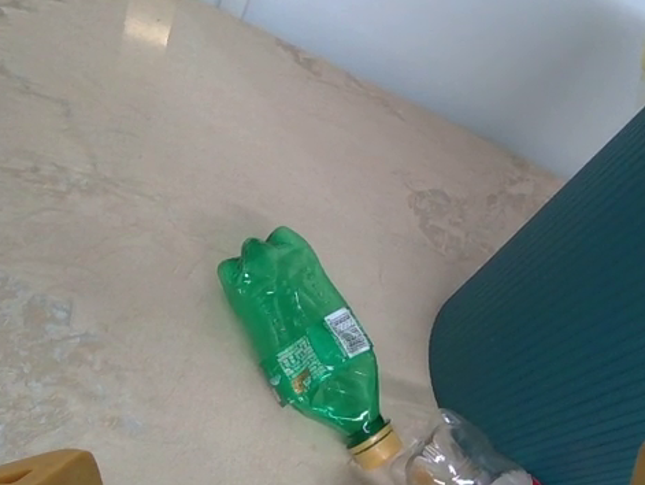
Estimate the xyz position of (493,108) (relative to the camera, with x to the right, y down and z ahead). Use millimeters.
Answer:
(195, -152, 605)

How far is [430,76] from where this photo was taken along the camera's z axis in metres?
0.586

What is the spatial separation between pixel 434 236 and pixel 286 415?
22.8 centimetres

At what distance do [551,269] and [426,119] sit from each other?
0.321 meters

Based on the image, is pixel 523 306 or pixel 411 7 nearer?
pixel 523 306

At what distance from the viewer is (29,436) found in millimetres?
271

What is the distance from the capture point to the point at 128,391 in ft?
0.991

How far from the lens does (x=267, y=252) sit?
1.096ft

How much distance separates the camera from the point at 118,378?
0.304 m

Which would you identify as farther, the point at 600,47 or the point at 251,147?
the point at 600,47

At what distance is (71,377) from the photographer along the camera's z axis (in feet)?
0.965

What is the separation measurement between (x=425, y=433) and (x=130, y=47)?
37.8 cm

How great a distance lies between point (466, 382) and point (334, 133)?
0.262 m

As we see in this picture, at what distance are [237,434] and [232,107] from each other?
27.5 centimetres

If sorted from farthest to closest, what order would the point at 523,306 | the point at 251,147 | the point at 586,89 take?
1. the point at 586,89
2. the point at 251,147
3. the point at 523,306

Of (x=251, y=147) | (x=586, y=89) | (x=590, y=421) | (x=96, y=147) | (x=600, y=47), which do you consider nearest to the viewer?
(x=590, y=421)

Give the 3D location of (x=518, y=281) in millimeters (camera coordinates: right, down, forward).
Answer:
(123, 25, 328)

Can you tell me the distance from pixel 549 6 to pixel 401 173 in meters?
0.216

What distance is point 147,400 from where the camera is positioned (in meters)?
0.303

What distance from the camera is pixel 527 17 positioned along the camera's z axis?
0.523 m

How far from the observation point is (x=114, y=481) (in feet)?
0.898

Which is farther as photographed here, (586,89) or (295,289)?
(586,89)

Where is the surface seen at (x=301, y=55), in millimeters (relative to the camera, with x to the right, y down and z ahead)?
(-20, -188, 551)
